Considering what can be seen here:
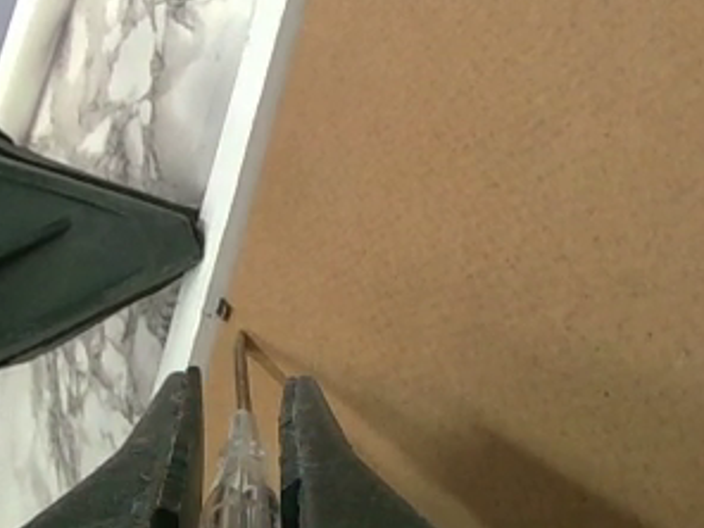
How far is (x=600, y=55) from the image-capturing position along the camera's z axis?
141 mm

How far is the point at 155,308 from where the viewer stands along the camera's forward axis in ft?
1.066

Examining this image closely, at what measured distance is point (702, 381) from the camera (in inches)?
4.62

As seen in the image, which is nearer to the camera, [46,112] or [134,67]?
[134,67]

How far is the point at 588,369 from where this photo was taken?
0.435 feet

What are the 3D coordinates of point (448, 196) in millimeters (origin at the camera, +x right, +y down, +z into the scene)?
(17, -12, 166)

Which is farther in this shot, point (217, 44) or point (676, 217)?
point (217, 44)

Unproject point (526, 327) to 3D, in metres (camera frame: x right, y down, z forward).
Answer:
(0.026, 0.010, 0.144)

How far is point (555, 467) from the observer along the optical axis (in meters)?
0.134

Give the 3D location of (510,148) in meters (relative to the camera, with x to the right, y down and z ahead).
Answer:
(0.026, -0.019, 0.154)

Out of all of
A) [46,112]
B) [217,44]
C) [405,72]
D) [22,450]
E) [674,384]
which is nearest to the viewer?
[674,384]

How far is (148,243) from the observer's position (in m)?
0.235

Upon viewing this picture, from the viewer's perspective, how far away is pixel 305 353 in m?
0.196

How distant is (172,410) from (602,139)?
0.073 m

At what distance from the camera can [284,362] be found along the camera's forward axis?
0.666ft

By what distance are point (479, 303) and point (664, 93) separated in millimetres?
44

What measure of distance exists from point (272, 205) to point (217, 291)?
0.095 feet

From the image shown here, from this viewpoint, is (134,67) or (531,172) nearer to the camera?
(531,172)

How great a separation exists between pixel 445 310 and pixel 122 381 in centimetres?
20.9

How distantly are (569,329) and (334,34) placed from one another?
0.102m

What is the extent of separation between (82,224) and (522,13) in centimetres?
13.0

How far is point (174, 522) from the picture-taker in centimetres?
8.8

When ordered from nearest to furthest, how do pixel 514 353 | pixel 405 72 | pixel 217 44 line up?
1. pixel 514 353
2. pixel 405 72
3. pixel 217 44
